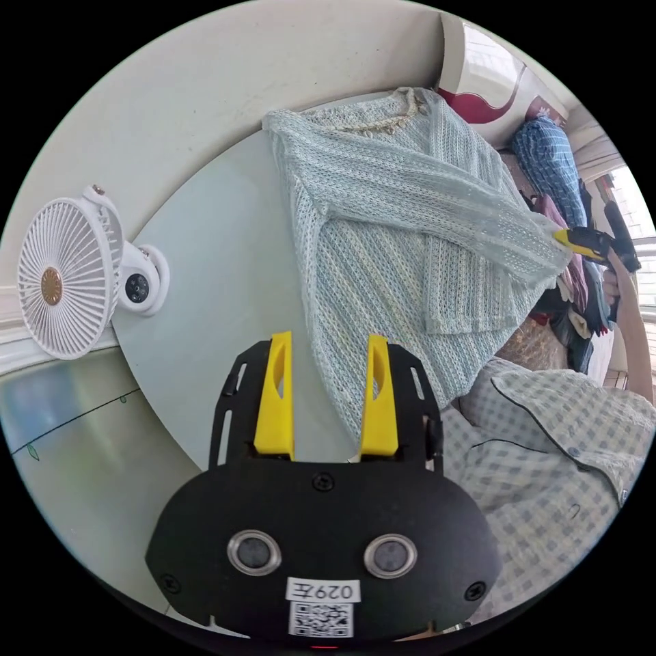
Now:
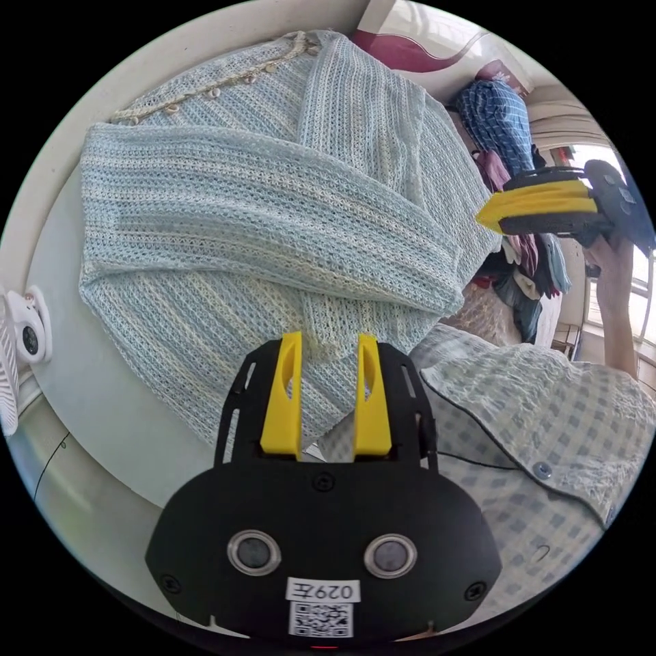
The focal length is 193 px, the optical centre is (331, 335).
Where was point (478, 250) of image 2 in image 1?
[539, 280]
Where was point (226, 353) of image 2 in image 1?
[375, 314]
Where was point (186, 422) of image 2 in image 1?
[316, 368]
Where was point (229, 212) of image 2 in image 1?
[396, 220]
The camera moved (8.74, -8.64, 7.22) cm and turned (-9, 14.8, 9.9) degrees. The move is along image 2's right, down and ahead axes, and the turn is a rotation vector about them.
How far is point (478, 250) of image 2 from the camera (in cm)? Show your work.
Match in image 1: (539, 280)
Lens distortion: too large to triangulate
Depth ≈ 25.1 cm
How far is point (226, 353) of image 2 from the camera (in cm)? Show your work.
Match in image 1: (375, 314)
Lens distortion: too large to triangulate
Depth ≈ 17.1 cm
